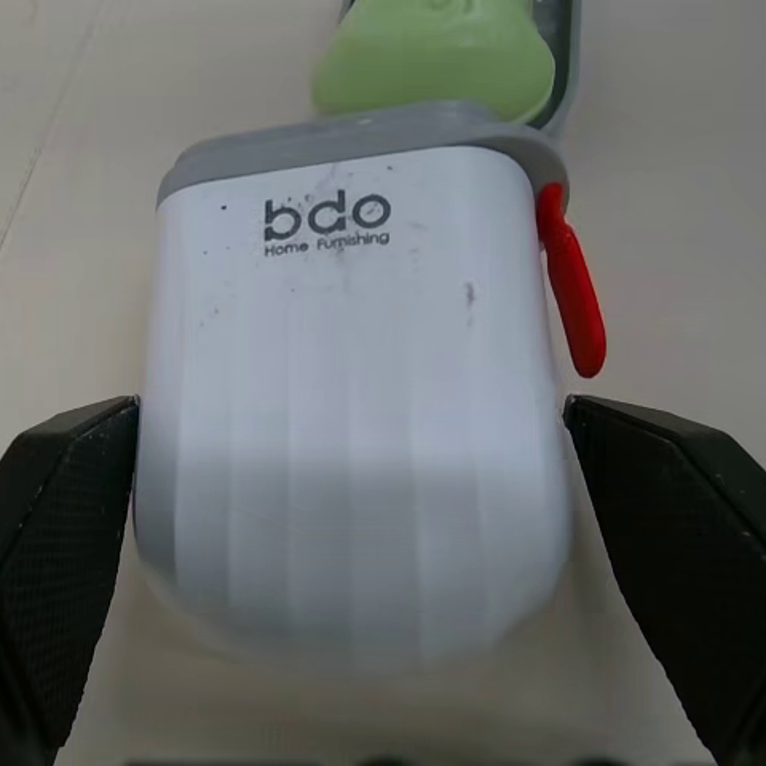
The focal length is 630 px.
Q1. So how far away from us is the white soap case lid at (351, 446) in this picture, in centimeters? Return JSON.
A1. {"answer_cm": 8.1}

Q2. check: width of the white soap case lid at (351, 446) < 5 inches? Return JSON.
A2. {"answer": true}

